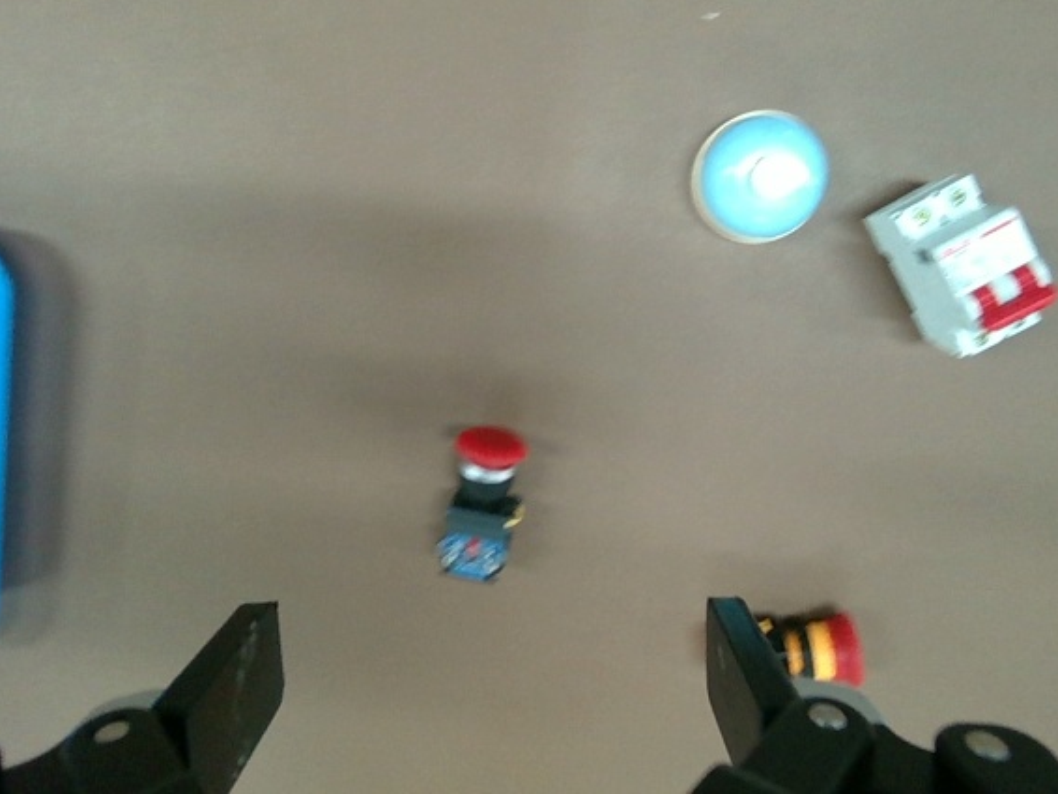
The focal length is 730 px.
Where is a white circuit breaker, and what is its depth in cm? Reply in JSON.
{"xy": [974, 279], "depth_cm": 30.6}
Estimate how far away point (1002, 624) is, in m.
0.40
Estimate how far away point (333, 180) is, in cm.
38.3
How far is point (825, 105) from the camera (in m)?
0.36
